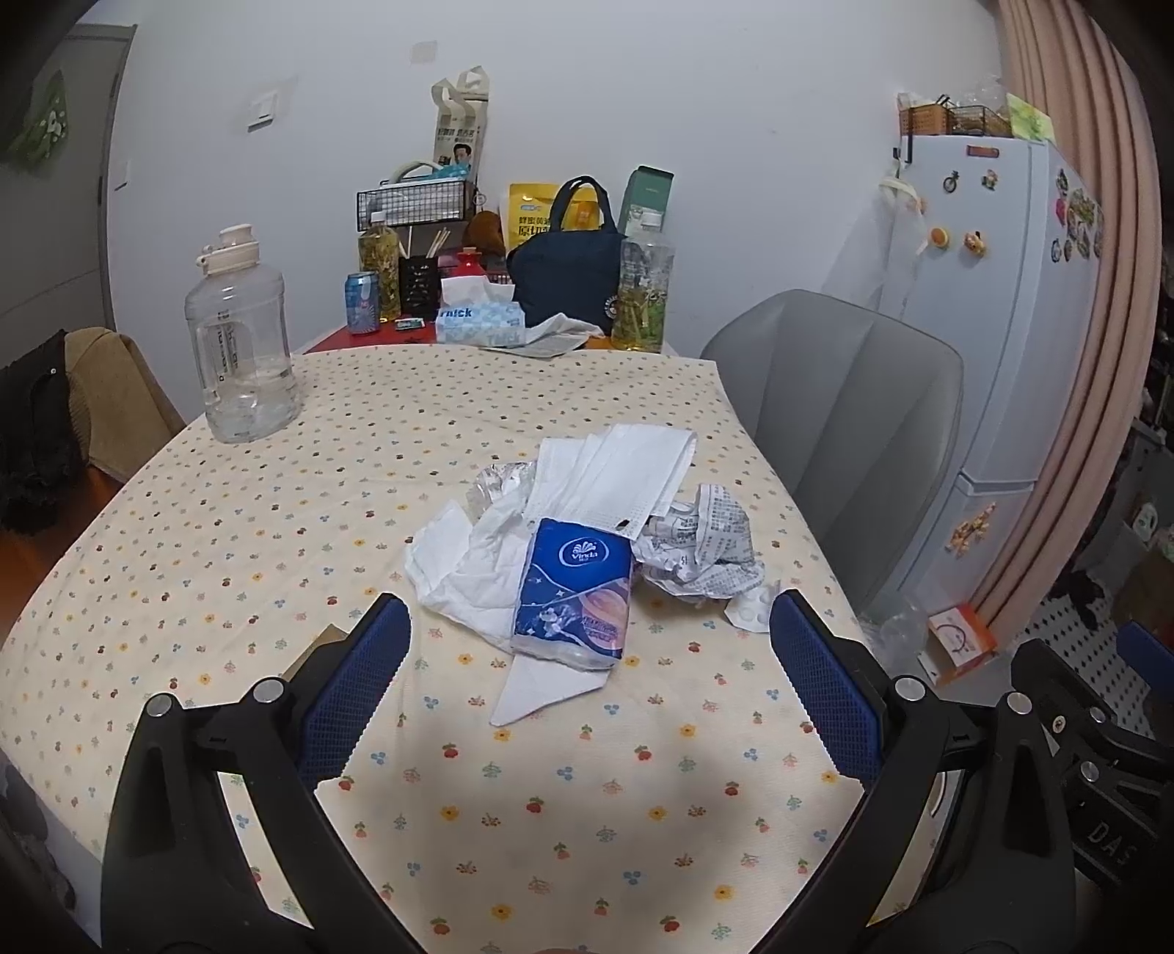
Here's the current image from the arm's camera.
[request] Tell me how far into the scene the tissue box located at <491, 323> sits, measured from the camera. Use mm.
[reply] It's roughly 646 millimetres from the lens.
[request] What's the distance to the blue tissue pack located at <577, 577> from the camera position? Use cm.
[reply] 21.8 centimetres or so.
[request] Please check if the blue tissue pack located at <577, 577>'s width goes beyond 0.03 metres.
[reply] yes
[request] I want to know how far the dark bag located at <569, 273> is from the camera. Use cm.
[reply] Somewhere near 72.4 centimetres.
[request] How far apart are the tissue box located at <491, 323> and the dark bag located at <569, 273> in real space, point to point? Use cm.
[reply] roughly 18.0 centimetres
